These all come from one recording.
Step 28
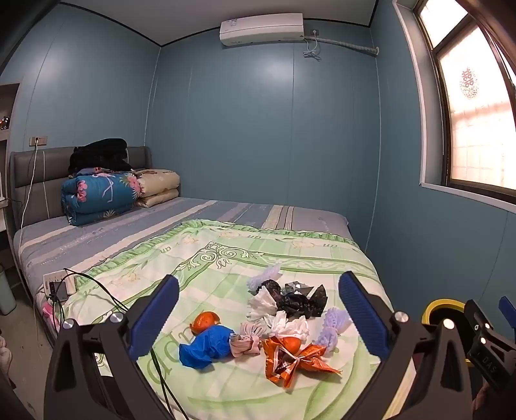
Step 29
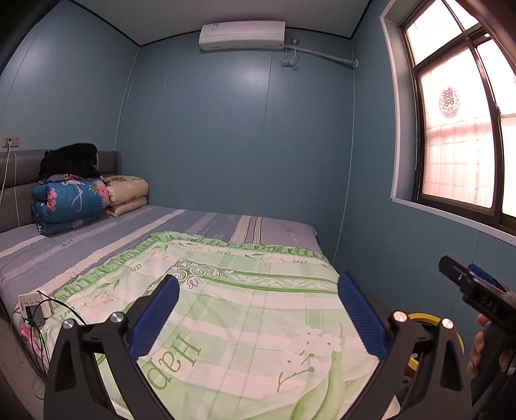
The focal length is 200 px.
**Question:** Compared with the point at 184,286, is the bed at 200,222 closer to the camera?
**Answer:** nope

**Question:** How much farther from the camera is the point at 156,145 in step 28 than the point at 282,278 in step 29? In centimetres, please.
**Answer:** 139.9

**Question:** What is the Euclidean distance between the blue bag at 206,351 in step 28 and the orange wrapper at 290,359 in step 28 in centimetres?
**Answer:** 14.8

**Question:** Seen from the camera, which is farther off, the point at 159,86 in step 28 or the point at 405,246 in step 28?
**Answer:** point at 159,86 in step 28

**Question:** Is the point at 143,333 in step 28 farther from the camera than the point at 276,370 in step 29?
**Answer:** nope

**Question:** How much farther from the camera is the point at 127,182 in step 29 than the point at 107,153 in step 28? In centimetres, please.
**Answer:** 40.5

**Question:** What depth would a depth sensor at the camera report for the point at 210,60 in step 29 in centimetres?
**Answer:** 160.1

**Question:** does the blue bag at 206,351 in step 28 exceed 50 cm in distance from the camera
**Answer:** nope

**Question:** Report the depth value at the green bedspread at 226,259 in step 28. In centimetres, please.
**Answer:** 72.3

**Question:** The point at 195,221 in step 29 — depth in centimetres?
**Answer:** 156.0

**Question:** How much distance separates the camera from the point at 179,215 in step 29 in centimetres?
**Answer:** 167.6

